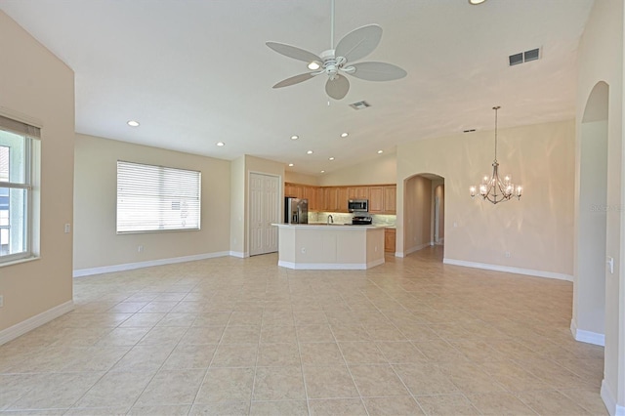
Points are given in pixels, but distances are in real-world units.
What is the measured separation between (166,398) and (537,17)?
465 centimetres

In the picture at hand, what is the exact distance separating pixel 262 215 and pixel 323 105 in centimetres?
407

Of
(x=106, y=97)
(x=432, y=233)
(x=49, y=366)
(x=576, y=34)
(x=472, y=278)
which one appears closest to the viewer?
(x=49, y=366)

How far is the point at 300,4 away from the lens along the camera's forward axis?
2709mm

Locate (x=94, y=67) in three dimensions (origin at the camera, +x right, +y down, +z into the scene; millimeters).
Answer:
(-2655, -1705, 3621)

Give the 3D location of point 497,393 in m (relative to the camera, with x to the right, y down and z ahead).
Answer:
(1.34, 1.34, 2.16)

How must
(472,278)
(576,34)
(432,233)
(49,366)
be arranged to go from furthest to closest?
1. (432,233)
2. (472,278)
3. (576,34)
4. (49,366)

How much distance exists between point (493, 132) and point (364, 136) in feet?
9.37

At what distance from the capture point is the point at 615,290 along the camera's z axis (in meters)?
2.02

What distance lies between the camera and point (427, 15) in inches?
113

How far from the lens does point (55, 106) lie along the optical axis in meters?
3.42

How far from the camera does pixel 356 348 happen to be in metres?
2.85

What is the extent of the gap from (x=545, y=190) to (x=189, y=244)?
795 centimetres

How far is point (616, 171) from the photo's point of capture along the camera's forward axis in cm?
207

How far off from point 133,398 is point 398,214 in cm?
738

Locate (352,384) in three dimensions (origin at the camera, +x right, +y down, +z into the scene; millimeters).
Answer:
(301, 1342, 2266)

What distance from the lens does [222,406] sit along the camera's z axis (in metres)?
2.00

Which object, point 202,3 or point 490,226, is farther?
point 490,226

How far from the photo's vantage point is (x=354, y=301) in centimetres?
430

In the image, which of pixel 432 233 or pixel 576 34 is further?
pixel 432 233

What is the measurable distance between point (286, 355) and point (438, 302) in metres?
2.59

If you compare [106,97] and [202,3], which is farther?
[106,97]

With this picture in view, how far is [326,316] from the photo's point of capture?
12.1ft
